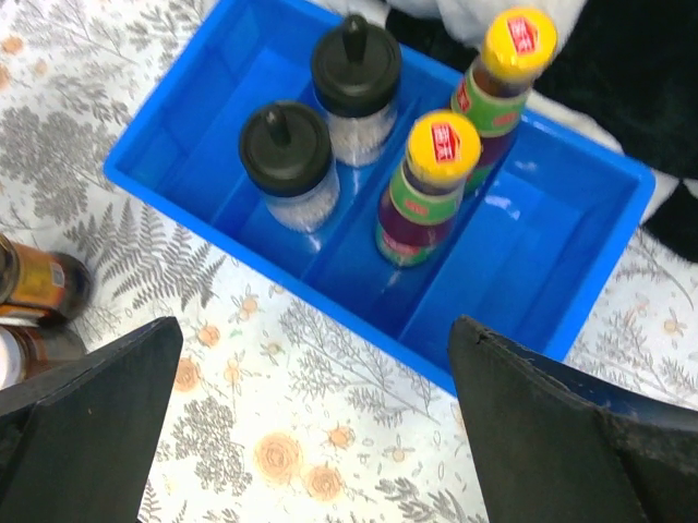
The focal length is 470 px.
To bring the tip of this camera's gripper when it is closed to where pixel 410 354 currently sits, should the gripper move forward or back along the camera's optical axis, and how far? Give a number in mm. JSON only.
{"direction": "forward", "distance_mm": 161}

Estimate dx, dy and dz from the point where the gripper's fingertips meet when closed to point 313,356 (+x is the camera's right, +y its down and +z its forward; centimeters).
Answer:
(-1.8, 6.0, 24.5)

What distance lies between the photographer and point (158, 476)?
0.378 metres

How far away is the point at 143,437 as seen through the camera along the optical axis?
116 millimetres

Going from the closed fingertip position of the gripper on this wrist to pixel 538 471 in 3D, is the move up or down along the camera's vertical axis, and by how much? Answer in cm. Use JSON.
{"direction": "down", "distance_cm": 1.9}

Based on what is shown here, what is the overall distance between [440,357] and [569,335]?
10.8cm

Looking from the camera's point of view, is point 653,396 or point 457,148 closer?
point 457,148

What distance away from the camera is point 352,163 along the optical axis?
1.339 ft

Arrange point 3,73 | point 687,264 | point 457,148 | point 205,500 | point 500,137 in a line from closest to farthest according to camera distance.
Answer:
point 457,148, point 500,137, point 205,500, point 687,264, point 3,73

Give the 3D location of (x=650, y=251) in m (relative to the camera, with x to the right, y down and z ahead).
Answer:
(0.247, -0.008, 0.404)

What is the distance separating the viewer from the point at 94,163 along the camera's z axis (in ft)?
1.422

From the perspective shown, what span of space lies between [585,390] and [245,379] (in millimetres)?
340

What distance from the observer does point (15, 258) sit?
1.033 feet

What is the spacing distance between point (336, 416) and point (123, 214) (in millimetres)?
265

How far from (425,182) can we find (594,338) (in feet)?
0.815

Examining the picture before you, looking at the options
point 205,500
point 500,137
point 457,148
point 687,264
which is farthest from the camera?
point 687,264

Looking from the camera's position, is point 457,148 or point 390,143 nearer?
point 457,148

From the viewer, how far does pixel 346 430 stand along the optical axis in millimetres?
382

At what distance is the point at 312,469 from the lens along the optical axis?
0.377 meters

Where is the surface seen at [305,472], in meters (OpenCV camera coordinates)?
(-0.035, 0.171, 0.377)

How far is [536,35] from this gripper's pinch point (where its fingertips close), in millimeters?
178

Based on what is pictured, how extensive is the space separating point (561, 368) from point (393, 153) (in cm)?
32.9

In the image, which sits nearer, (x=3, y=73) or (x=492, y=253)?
(x=492, y=253)

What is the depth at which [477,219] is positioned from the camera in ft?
1.342

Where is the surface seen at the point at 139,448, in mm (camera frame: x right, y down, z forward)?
(-52, 47, 113)

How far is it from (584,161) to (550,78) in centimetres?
8.6

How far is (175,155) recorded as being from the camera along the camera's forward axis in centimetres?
40.4
